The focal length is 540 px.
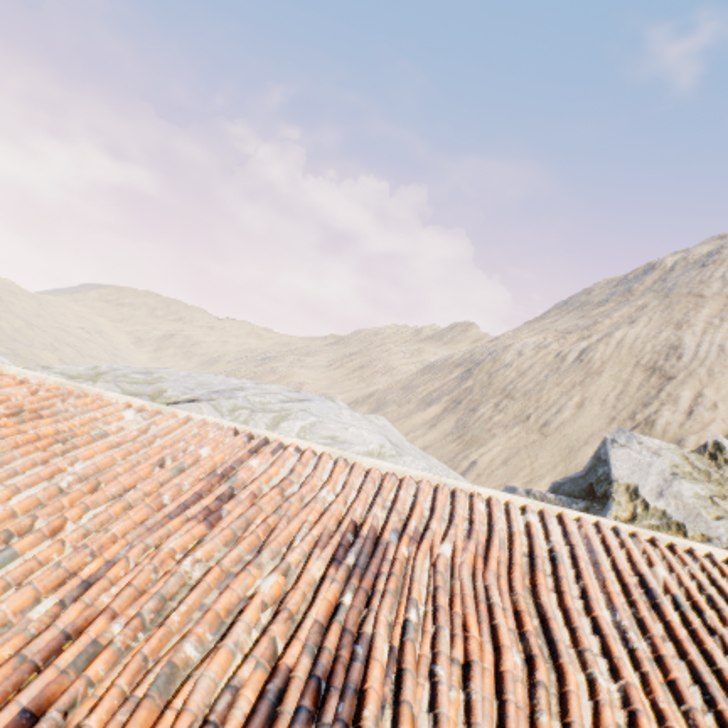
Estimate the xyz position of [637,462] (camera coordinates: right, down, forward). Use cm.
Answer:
(758, 270, 1466)

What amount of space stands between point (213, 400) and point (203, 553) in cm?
1485

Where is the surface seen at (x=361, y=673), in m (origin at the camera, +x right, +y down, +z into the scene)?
(0.00, 1.69, 3.09)

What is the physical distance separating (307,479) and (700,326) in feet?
172

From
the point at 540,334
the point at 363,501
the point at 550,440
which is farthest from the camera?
the point at 540,334

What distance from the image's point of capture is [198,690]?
2750mm

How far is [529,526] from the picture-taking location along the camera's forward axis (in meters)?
5.24

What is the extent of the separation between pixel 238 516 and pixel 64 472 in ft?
5.05

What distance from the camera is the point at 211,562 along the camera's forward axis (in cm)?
385

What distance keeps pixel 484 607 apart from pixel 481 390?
5082 centimetres

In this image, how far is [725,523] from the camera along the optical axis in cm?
1170

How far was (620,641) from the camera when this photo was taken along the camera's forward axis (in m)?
3.85

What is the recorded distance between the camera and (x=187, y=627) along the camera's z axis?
321cm

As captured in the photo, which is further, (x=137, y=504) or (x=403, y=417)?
(x=403, y=417)

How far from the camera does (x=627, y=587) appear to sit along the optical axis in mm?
4497

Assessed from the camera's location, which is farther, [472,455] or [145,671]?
[472,455]

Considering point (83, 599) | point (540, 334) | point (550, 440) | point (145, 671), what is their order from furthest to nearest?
point (540, 334)
point (550, 440)
point (83, 599)
point (145, 671)

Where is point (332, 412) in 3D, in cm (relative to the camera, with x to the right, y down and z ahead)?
(-113, 182, 2109)

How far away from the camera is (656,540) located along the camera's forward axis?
17.9 feet

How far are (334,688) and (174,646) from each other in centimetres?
88

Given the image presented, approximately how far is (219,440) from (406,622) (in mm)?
3034

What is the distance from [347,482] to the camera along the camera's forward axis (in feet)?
17.7

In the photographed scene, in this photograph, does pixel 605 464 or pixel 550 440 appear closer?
pixel 605 464
